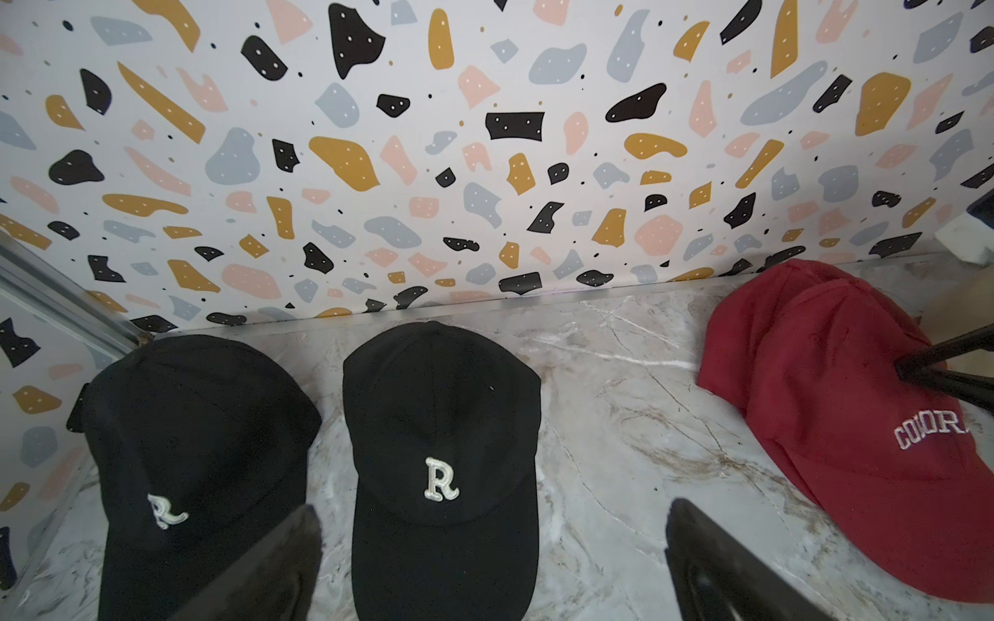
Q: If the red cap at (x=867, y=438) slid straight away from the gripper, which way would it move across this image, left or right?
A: Right.
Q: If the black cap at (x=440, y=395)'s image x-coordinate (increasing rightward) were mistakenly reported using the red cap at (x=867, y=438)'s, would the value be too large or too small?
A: Too large.
